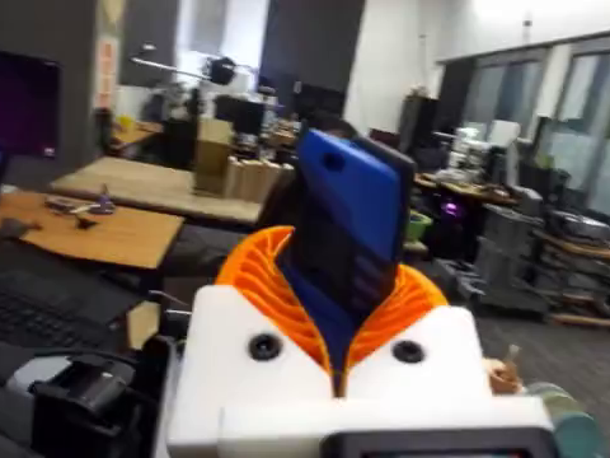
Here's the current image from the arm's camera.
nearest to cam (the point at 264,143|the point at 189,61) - the point at 264,143
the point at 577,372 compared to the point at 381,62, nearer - the point at 577,372
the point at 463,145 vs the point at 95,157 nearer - the point at 95,157
